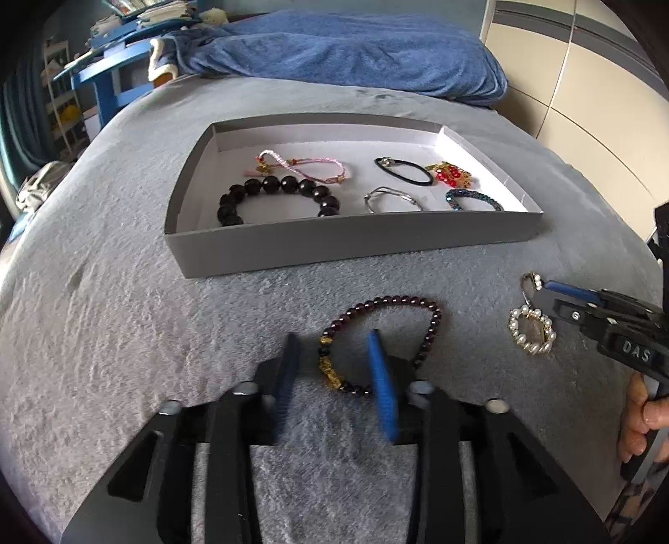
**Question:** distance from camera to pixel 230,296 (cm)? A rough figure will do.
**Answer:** ~13cm

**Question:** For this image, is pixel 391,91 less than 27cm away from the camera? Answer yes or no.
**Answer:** No

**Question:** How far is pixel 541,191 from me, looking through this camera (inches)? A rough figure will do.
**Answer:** ~12in

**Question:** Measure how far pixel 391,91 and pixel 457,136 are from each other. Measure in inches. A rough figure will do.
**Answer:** ~21in

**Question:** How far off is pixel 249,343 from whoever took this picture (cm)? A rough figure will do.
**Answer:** ~12cm

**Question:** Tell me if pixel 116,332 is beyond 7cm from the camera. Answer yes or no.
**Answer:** Yes

